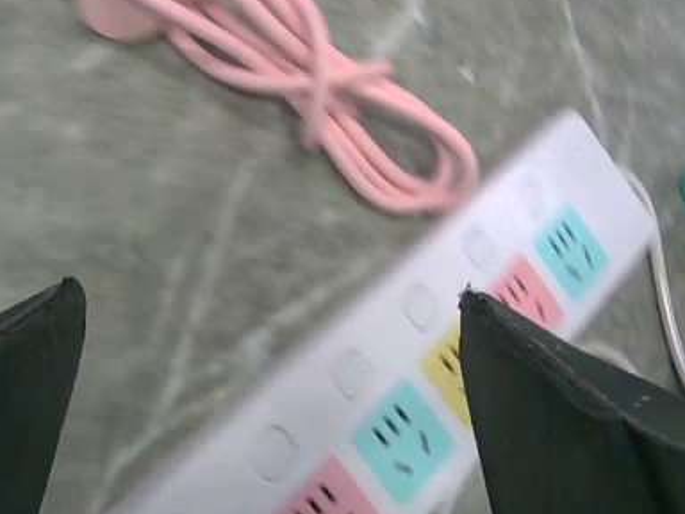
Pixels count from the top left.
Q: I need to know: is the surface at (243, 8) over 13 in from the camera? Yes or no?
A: no
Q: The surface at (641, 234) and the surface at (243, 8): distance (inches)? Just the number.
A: 8.8
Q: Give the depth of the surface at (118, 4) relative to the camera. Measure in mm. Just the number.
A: 254
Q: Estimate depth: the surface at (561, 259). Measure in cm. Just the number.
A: 32.4
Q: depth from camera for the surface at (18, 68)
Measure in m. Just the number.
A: 0.254
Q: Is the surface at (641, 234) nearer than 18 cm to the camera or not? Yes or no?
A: no
